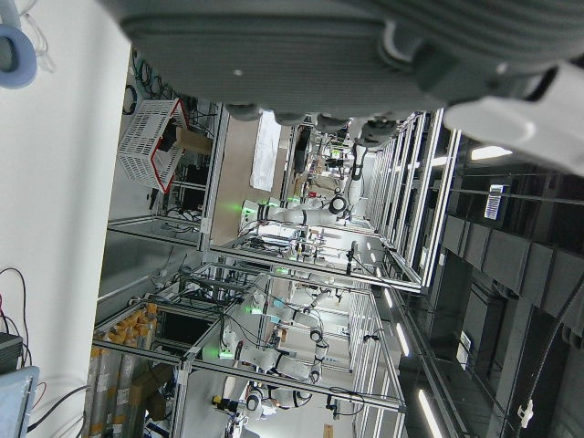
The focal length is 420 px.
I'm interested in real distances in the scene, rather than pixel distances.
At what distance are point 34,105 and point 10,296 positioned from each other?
403 millimetres

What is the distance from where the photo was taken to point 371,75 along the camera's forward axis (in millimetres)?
96

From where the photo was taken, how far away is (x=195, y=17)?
87 millimetres

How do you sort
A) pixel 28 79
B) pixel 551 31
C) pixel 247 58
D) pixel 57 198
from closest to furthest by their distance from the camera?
pixel 551 31 → pixel 247 58 → pixel 28 79 → pixel 57 198

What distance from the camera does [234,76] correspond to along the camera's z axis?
0.336 ft

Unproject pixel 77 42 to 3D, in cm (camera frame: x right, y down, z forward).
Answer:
(-46.9, -37.9, 91.2)

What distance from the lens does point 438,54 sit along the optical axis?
82 millimetres

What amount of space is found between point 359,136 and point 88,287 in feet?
3.329

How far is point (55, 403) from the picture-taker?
1.010 meters

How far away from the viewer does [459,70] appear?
3.26 inches

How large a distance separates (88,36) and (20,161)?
0.312 metres

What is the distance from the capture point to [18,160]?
854 millimetres

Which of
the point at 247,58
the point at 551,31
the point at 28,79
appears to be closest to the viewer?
the point at 551,31

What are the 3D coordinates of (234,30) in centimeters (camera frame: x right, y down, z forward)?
(-1.2, -3.9, 8.8)

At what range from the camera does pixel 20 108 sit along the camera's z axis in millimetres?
836

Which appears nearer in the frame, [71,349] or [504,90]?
[504,90]

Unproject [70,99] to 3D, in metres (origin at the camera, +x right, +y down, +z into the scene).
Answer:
(-0.488, -0.259, 0.923)

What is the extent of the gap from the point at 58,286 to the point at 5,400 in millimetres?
258

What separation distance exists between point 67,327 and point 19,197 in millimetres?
335

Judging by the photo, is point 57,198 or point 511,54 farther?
point 57,198

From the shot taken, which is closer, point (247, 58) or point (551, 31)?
point (551, 31)

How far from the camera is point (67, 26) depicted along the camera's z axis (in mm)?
888

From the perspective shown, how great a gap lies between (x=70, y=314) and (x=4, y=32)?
627 millimetres
